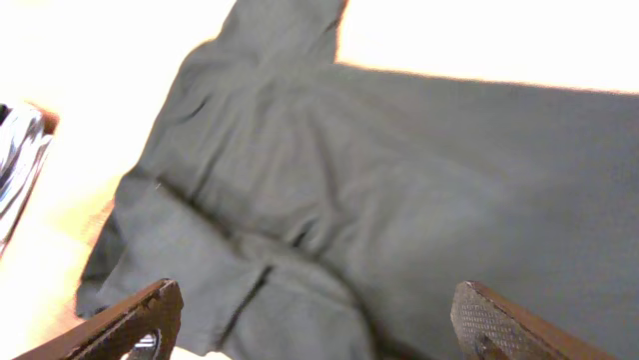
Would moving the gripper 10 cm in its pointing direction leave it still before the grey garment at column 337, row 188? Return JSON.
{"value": true}
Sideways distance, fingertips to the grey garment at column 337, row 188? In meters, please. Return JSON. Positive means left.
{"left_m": -0.017}
